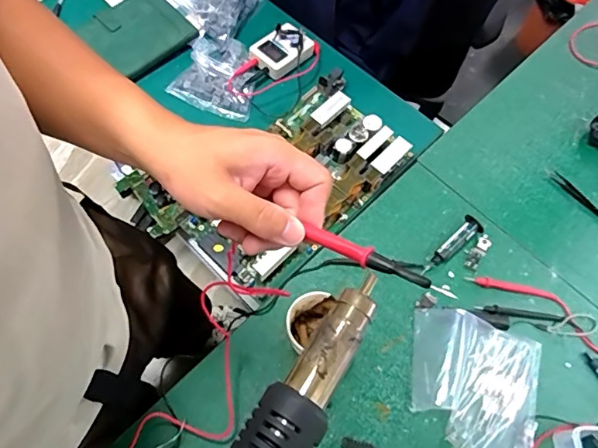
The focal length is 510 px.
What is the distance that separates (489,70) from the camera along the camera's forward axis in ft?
6.46

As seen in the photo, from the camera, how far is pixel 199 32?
861 millimetres

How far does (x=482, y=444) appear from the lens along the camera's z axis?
2.102ft

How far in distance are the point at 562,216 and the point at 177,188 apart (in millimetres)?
664

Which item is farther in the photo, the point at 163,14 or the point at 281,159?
the point at 163,14

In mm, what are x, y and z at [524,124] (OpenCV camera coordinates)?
(365, -164, 865)

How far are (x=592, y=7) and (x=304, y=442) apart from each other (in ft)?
3.61

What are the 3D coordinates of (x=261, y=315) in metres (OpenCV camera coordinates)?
(-0.052, 0.121, 0.689)

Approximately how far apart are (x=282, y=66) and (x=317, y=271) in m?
0.35

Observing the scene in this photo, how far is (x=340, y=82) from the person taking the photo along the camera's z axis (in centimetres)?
84.5

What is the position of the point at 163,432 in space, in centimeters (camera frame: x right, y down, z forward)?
(-16.5, 25.2, 61.9)

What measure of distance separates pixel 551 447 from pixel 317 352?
0.52 m

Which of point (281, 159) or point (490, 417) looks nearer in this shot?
point (281, 159)

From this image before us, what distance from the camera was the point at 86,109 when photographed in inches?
13.87

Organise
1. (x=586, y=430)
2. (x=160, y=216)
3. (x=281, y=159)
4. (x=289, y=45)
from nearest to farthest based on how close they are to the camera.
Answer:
(x=281, y=159)
(x=586, y=430)
(x=289, y=45)
(x=160, y=216)

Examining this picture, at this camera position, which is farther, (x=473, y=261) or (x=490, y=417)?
(x=473, y=261)

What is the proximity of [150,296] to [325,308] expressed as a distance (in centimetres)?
23.0

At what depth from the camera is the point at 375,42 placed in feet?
3.13

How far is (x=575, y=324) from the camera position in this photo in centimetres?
72.3

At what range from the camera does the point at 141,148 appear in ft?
1.10

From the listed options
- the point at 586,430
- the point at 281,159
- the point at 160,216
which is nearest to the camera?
the point at 281,159

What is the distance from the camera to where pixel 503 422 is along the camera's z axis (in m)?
0.66

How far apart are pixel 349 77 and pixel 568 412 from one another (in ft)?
1.85
